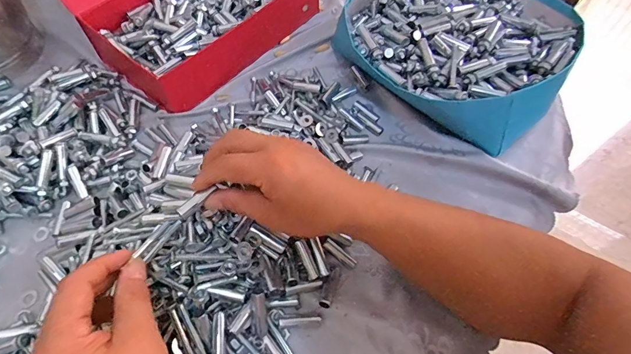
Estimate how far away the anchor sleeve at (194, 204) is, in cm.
32.4
